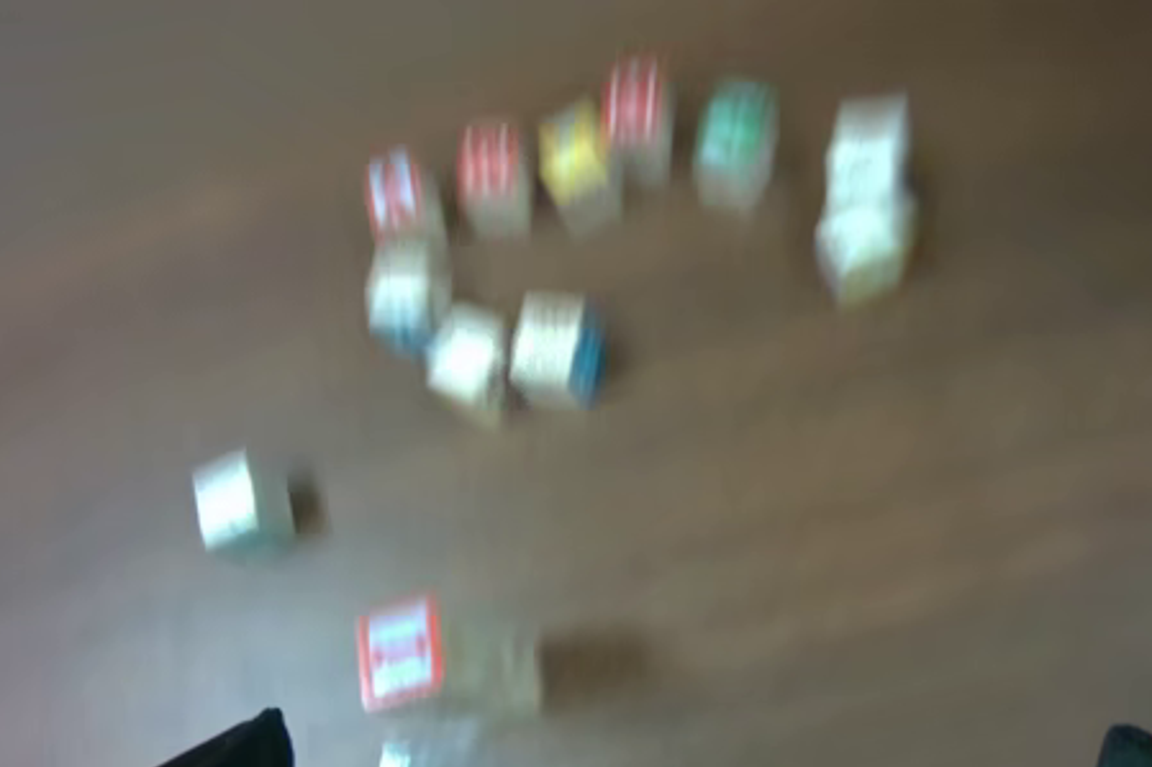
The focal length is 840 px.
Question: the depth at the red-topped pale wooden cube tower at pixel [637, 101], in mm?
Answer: Close to 423 millimetres.

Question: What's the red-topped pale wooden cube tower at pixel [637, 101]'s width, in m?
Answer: About 0.035 metres, judging by the image.

